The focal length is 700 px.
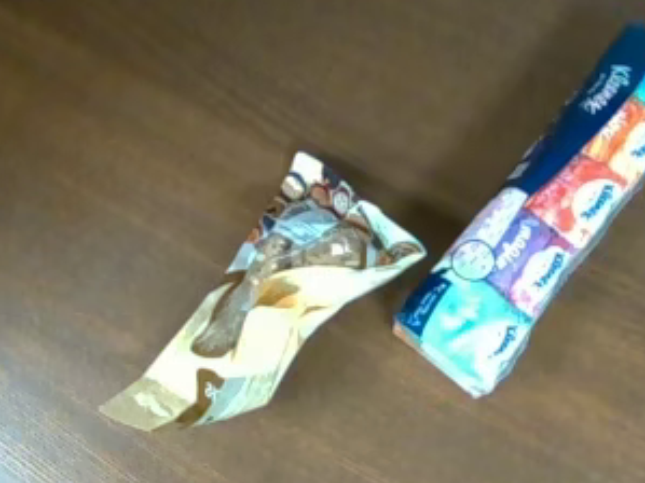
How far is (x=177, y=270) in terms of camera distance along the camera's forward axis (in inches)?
19.54

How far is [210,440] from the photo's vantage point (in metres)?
0.462

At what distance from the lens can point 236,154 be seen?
52.0 centimetres

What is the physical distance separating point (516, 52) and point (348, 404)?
11.47 inches

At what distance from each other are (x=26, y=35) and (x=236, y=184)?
214 mm

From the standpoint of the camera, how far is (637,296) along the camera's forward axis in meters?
0.474

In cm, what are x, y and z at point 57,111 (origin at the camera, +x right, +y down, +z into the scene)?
(-20.2, -9.9, 53.7)

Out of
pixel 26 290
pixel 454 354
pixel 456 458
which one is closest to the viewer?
pixel 454 354

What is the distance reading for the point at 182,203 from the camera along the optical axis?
51.1 centimetres

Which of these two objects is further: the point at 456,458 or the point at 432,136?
the point at 432,136

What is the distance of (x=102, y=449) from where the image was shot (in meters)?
0.464

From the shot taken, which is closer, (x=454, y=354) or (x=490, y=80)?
(x=454, y=354)

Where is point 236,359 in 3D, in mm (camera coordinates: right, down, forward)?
(-51, 70, 415)

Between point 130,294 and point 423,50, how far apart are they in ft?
0.929

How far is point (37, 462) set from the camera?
0.464m

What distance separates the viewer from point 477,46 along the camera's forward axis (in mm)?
535

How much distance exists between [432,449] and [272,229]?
178 millimetres

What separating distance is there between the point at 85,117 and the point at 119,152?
4.1 cm

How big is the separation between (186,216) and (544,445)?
0.291m

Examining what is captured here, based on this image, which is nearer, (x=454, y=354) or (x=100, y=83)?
(x=454, y=354)

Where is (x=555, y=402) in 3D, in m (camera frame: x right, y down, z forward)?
(0.154, 0.106, 0.457)

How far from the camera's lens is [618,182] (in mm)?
437

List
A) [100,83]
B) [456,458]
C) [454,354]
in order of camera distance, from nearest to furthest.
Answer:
[454,354] < [456,458] < [100,83]
